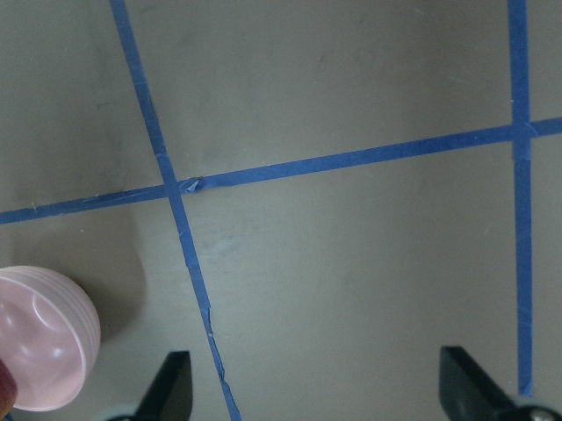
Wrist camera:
- pixel x=205, y=316 distance from lens (centimeters): 33
- shallower of pixel x=219, y=196 and pixel x=247, y=359: pixel x=219, y=196
- farther one between pixel x=505, y=123 and pixel x=11, y=263: pixel x=11, y=263
- pixel x=247, y=359 ↔ pixel x=205, y=316 distance (centimeters): 5
- pixel x=413, y=328 depth estimate (centimeters): 30
- pixel x=219, y=196 to pixel x=11, y=263 dist (centimeters): 20
